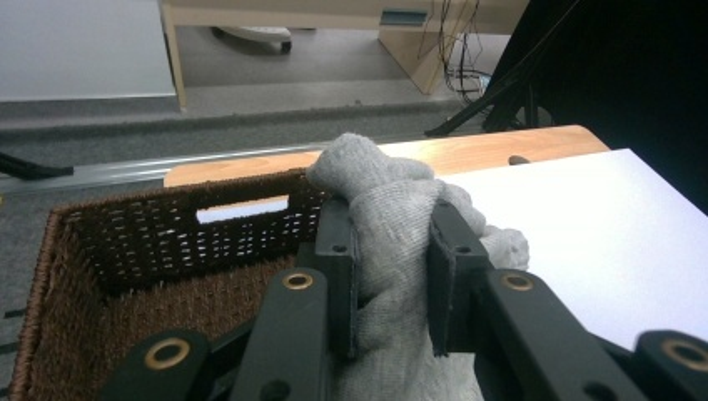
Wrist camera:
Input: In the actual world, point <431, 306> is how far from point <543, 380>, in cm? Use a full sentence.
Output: As the crow flies, point <431, 306> to point <543, 380> is 3.9 centimetres.
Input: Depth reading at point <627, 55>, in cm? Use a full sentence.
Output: The distance from the camera to point <627, 55> is 124.0 centimetres.
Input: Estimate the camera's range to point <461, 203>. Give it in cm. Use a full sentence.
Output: The camera depth at point <461, 203> is 11.5 centimetres.
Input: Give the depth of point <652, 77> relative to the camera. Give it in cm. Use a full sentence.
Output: Measured from the camera, point <652, 77> is 117.6 centimetres away.
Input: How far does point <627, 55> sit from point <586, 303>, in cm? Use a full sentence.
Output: Point <586, 303> and point <627, 55> sit about 121.8 centimetres from each other.
